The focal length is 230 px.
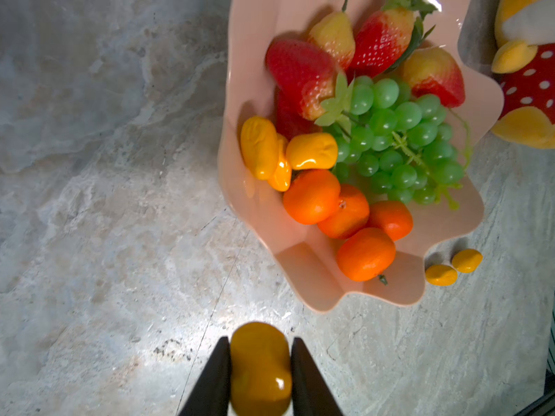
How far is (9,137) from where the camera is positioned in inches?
5.21

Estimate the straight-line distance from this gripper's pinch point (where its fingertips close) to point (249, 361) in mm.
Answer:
16

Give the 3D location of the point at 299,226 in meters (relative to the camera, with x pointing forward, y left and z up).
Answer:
(0.197, -0.017, -0.015)

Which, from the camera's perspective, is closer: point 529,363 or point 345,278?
point 345,278

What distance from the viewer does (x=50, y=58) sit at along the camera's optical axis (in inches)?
5.46

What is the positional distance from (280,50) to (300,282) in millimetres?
143

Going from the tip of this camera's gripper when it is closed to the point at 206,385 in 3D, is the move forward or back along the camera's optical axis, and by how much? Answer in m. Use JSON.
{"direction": "back", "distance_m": 0.028}

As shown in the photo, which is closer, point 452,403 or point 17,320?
point 17,320

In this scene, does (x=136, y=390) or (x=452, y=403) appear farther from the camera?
(x=452, y=403)

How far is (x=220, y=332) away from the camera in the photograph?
0.202m

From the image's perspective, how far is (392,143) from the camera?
0.218 m

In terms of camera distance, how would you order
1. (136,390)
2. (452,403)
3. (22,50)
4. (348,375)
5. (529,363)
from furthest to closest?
(529,363) → (452,403) → (348,375) → (136,390) → (22,50)

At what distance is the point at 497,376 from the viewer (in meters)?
0.408

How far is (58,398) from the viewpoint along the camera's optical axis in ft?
0.500

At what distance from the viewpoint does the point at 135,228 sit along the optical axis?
16.7 centimetres

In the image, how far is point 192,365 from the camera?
193 millimetres

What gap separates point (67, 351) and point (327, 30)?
28.0 centimetres

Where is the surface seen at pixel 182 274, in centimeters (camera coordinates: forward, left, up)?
(18.4, 7.9, -5.1)

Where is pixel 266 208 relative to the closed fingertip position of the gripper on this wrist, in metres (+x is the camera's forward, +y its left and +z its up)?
(0.075, -0.001, 0.053)

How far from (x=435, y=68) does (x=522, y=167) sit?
1.001ft

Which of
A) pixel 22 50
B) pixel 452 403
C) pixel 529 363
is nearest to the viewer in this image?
pixel 22 50

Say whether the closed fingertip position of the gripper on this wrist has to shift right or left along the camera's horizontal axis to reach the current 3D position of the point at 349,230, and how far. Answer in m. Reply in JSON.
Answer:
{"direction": "right", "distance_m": 0.063}

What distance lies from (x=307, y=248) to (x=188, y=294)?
105 mm

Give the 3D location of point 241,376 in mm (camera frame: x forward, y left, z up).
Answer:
(76, 12, -53)

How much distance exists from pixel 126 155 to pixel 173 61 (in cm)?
7.5

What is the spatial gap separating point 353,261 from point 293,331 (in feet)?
0.354

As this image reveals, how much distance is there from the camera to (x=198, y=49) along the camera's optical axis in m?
0.176
